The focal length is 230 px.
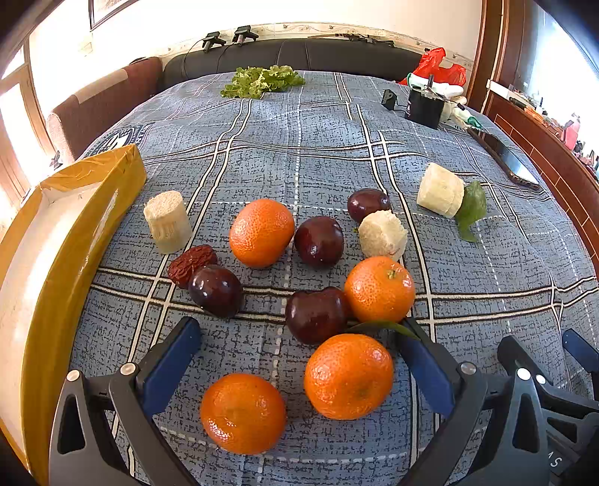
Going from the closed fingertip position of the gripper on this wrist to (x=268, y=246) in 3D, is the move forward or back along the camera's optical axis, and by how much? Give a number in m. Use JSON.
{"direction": "back", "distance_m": 0.019}

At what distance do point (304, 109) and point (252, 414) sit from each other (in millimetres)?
280

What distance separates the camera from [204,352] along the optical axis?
101mm

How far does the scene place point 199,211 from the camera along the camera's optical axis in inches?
6.30

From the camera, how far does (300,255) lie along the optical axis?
0.411 feet

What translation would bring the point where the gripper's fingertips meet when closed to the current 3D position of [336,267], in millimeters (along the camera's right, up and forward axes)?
(22, 26, 1)

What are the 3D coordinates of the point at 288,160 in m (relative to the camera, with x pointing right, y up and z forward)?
(-0.009, 0.079, 0.187)

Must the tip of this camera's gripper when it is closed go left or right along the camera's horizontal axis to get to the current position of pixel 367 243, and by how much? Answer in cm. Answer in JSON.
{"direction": "right", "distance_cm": 3.9}

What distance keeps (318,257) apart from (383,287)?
3.8cm

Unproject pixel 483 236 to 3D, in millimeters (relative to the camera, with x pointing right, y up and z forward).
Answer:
(153, 13, 144)

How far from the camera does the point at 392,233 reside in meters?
0.11

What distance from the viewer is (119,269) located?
0.13 m

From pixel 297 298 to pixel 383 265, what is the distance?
0.04 meters

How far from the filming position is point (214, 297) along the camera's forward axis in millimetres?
101

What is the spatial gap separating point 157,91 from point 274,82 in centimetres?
139.4

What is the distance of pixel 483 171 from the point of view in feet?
0.68

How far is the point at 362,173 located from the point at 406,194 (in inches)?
1.67

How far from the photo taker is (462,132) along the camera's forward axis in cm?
27.4

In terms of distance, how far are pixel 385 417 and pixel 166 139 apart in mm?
338

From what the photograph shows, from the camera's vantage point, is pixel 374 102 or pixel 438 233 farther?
pixel 374 102

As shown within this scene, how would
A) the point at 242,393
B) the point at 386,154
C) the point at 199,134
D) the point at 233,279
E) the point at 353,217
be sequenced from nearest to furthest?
1. the point at 242,393
2. the point at 233,279
3. the point at 353,217
4. the point at 386,154
5. the point at 199,134

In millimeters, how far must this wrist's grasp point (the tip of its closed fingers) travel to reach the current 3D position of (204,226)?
87

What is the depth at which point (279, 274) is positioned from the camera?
5.07 inches

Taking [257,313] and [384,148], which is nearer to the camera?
[257,313]

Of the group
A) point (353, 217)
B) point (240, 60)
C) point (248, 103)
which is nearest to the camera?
point (353, 217)

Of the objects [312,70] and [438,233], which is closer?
[438,233]

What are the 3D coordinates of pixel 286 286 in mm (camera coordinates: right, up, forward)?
(-7, -19, 125)
